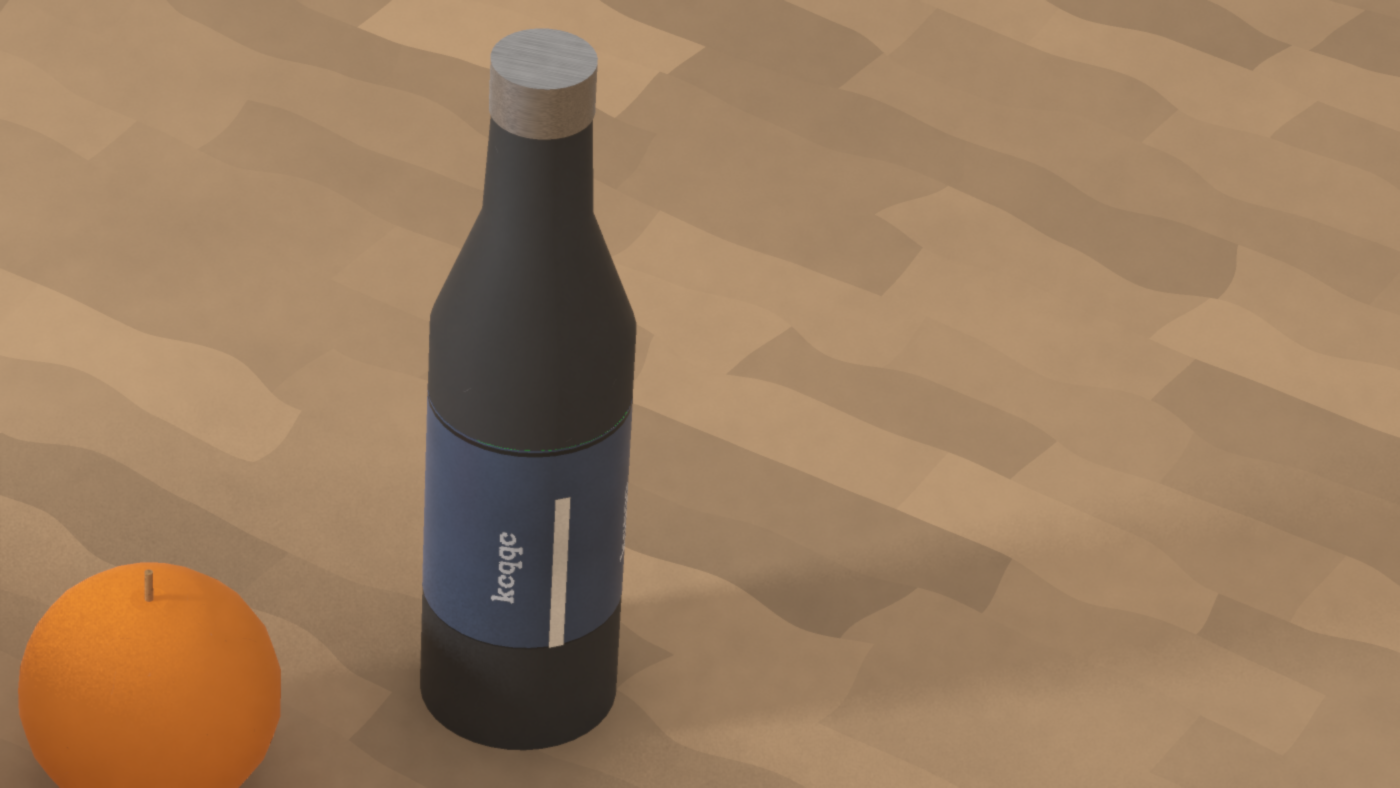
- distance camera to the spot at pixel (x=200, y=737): 157 cm
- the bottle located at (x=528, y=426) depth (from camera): 157 cm
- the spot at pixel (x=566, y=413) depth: 157 cm
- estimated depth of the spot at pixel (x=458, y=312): 156 cm
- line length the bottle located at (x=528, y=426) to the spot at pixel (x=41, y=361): 27 cm
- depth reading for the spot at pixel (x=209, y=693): 157 cm
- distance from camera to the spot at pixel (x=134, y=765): 157 cm
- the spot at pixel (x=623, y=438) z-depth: 159 cm
